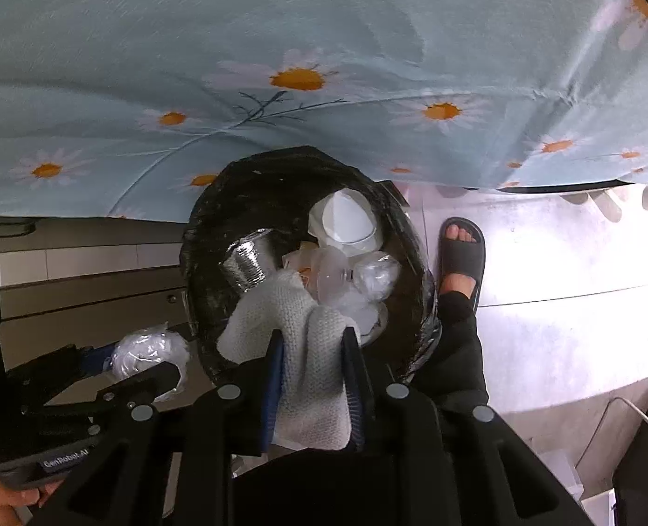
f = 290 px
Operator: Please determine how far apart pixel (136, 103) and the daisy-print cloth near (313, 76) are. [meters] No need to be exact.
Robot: 0.08 meters
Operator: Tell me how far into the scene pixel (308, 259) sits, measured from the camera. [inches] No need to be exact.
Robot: 12 inches
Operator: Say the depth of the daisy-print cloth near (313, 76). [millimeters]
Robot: 99 millimeters
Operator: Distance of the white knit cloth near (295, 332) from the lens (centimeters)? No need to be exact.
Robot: 12 centimeters
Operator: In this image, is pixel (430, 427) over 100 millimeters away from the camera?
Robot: no
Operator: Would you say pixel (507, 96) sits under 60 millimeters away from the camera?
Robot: no
